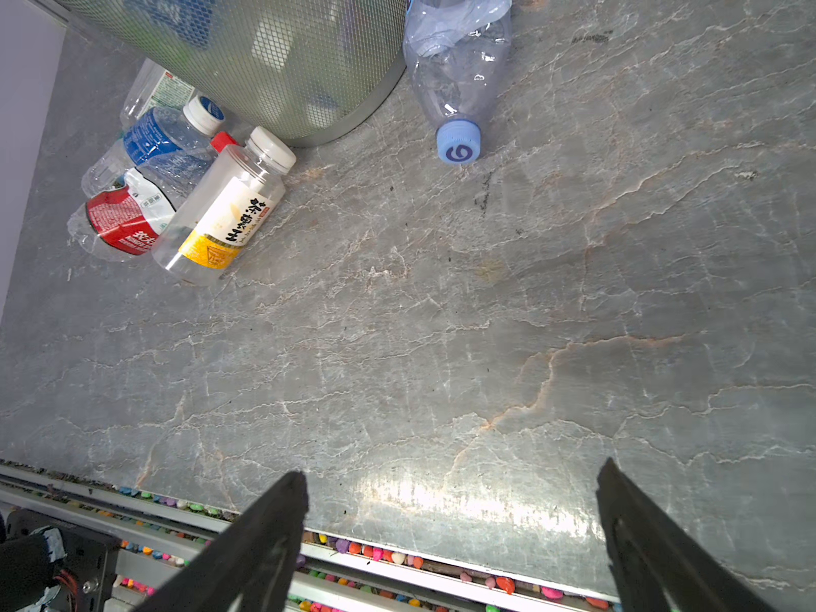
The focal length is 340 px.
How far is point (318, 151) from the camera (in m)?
0.342
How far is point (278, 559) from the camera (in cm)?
8.9
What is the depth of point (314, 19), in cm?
23.7
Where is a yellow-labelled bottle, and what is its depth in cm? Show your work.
Location: (237, 194)
Edges: (177, 276), (277, 138)
Size in the image = sqrt((277 - 177)**2 + (276 - 138)**2) = 170 px
Physical size ~ 15.1 cm
Distance from the camera = focal length * physical size / size in the image = 340 * 15.1 / 170 = 30.2 cm
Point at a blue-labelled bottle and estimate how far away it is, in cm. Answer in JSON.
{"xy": [458, 32], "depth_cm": 26.0}
